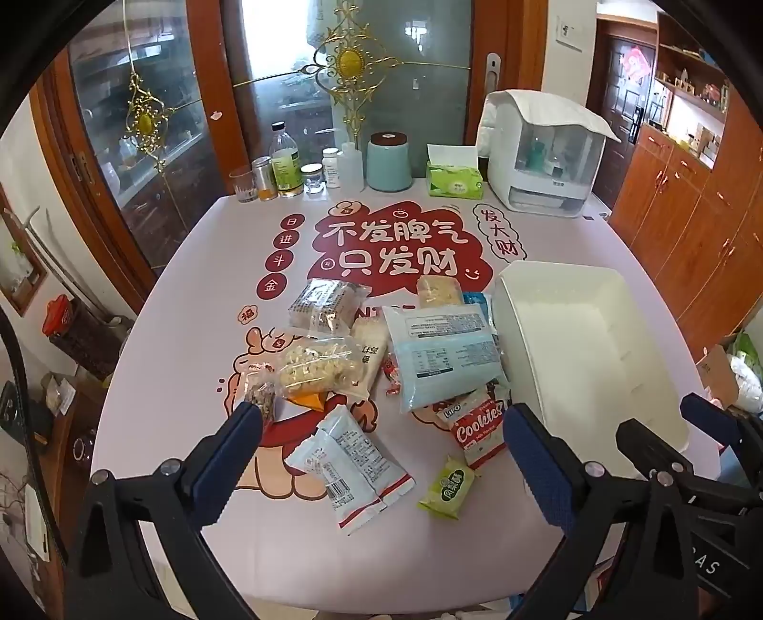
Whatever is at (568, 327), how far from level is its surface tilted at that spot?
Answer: 1°
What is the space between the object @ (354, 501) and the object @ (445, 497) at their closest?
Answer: 36 mm
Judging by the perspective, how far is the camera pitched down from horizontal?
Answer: 50°
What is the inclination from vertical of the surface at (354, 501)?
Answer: 49°
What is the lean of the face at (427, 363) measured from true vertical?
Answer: 76°
